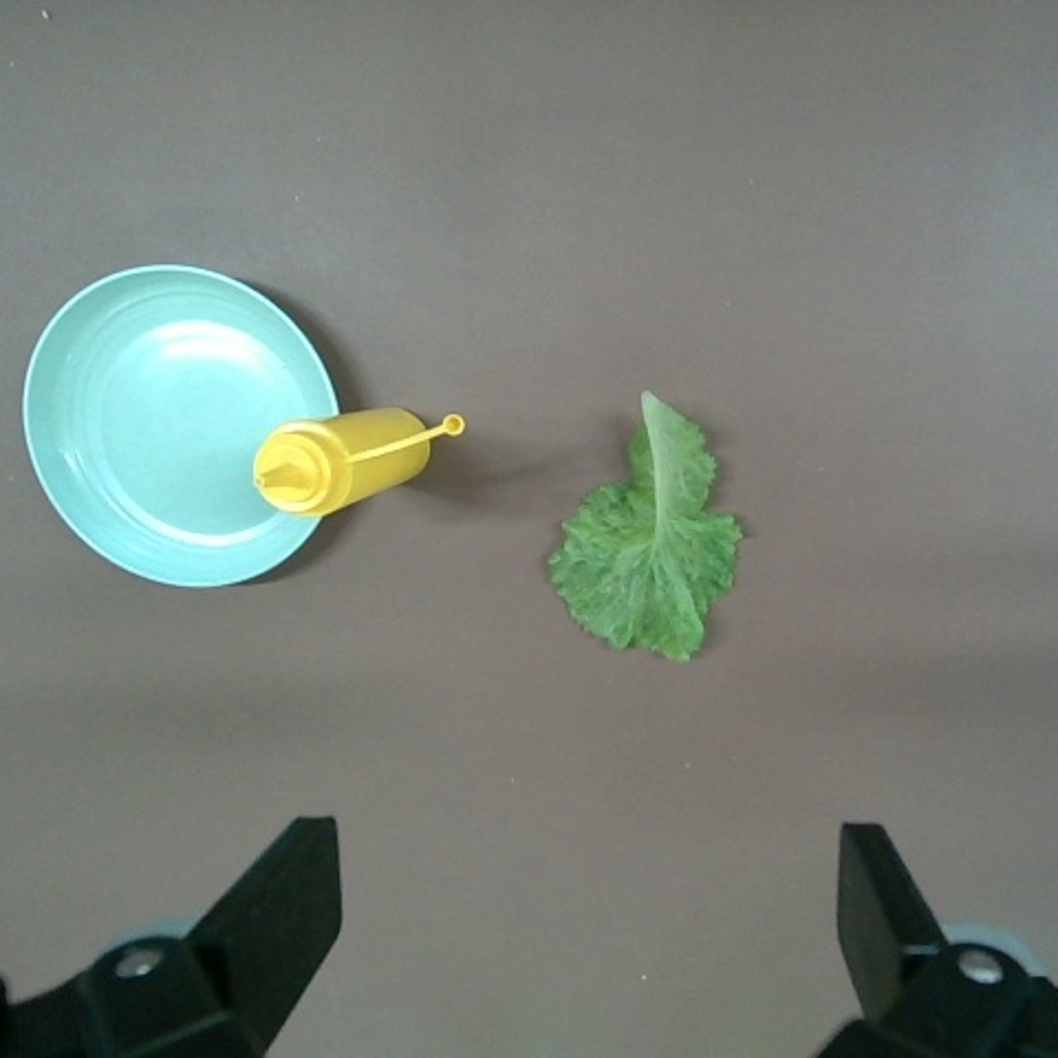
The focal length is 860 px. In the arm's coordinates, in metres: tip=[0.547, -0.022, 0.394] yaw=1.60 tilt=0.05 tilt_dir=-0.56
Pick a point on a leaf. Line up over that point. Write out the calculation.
Leaf: at (644, 560)
Going straight down, the gripper lands at: (649, 528)
Error right in the picture ≈ -0.003 m
Error up in the picture ≈ -0.021 m
Picture right, in the arm's axes = (cos(yaw), sin(yaw)) = (cos(1.60), sin(1.60)) = (-0.029, 1.000)
Picture up, in the arm's axes = (-sin(yaw), cos(yaw)) = (-1.000, -0.029)
Move = error right * picture right + error up * picture up = -0.003 * (-0.029, 1.000) + (-0.021) * (-1.000, -0.029) = (0.021, -0.002) m
Target = tip + move = (0.547, -0.022) + (0.021, -0.002) = (0.568, -0.024) m
Length of the move = sqrt(0.021^2 + (-0.002)^2) = 0.021 m
Lined up before moving (within 0.02 m)? 0.021 >= 0.02, so no
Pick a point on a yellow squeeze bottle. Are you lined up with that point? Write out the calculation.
Yellow squeeze bottle: at (318, 463)
Going straight down, the gripper lands at: (649, 528)
Error right in the picture ≈ -0.150 m
Error up in the picture ≈ 0.055 m
Picture right, in the arm's axes = (cos(yaw), sin(yaw)) = (cos(1.60), sin(1.60)) = (-0.029, 1.000)
Picture up, in the arm's axes = (-sin(yaw), cos(yaw)) = (-1.000, -0.029)
Move = error right * picture right + error up * picture up = -0.150 * (-0.029, 1.000) + 0.055 * (-1.000, -0.029) = (-0.051, -0.152) m
Target = tip + move = (0.547, -0.022) + (-0.051, -0.152) = (0.496, -0.174) m
Length of the move = sqrt((-0.051)^2 + (-0.152)^2) = 0.160 m
Lined up (within 0.02 m)? 0.160 >= 0.02, so no
